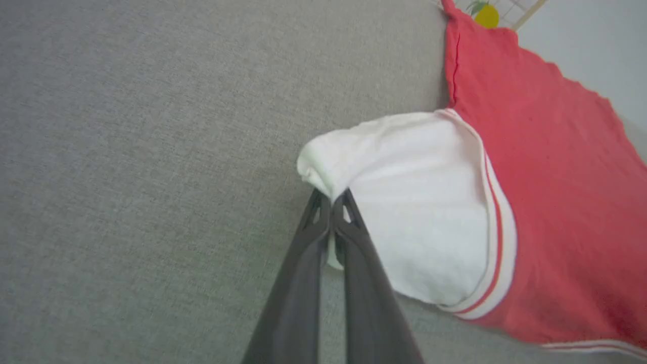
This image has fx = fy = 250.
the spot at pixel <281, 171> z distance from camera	17cm.
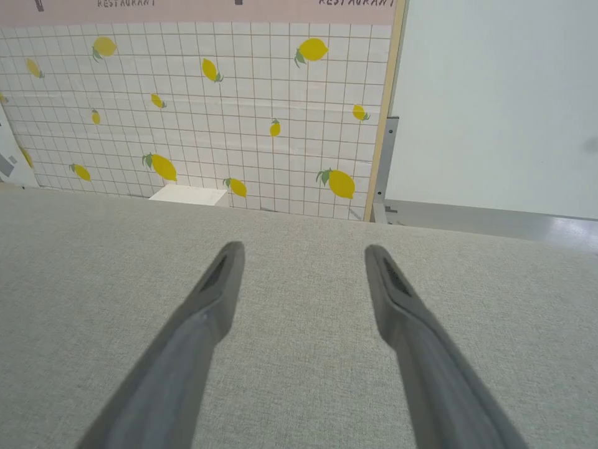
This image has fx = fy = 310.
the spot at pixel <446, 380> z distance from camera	6cm.
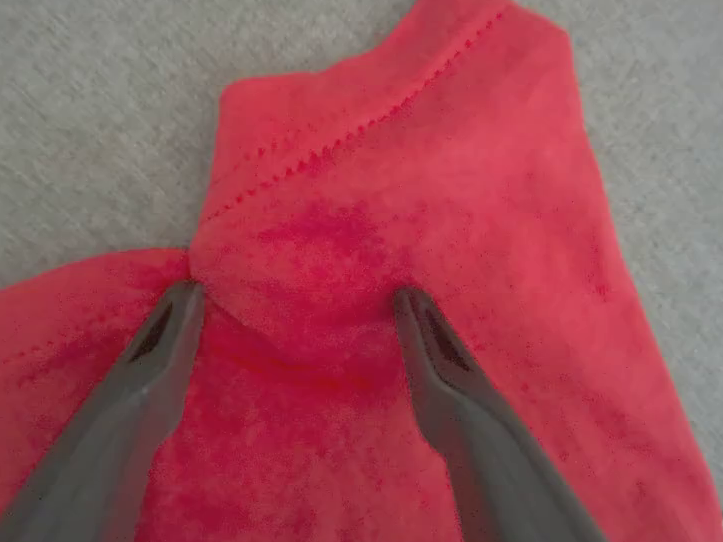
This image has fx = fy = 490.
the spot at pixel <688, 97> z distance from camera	12cm.
